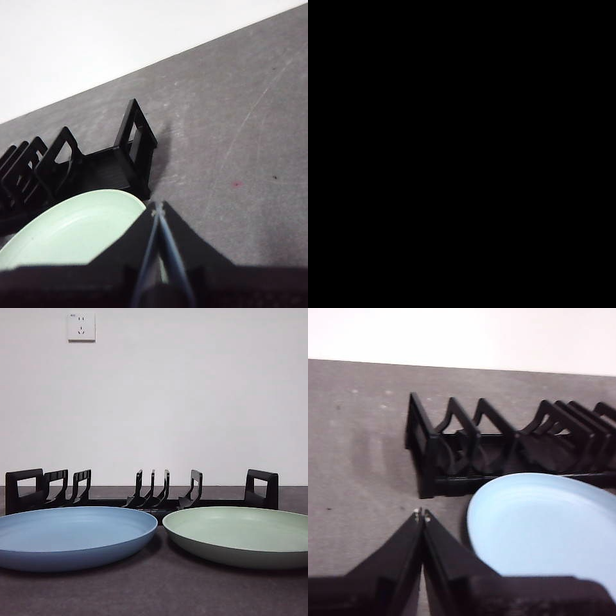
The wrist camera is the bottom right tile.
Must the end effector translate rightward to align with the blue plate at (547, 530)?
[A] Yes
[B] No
[A]
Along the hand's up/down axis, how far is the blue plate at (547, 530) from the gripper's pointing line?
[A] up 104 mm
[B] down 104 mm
[B]
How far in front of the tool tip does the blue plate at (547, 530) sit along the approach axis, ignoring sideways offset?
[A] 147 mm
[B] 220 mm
[A]
